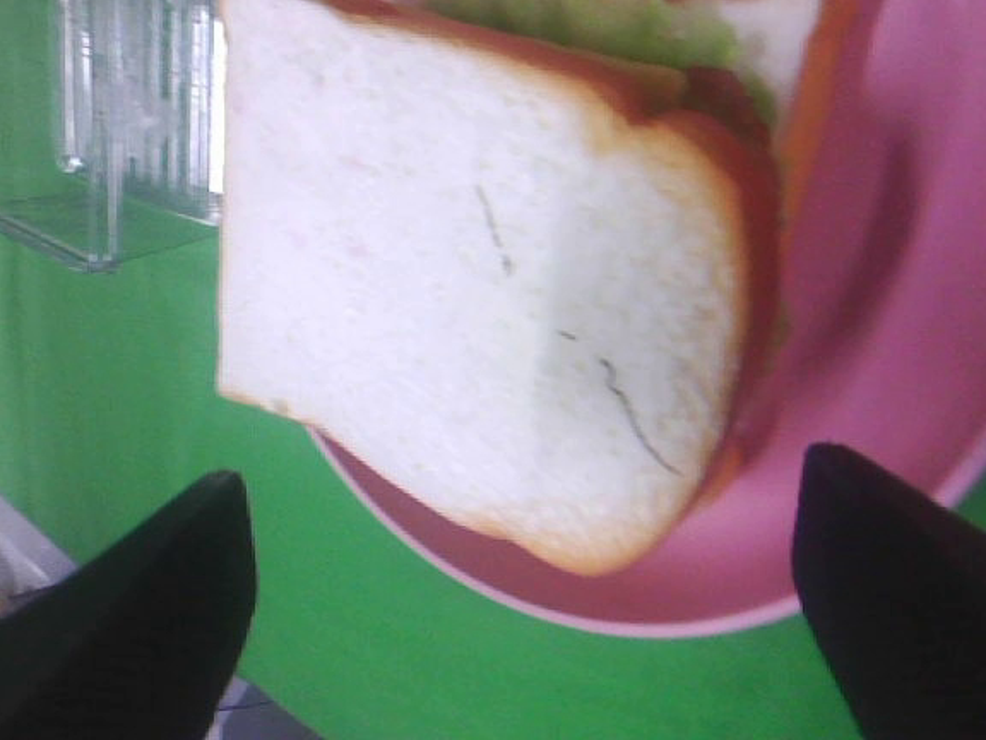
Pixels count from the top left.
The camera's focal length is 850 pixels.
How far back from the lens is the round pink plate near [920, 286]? About 16.4 centimetres
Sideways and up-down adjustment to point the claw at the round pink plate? Right 7.9 centimetres / up 1.6 centimetres
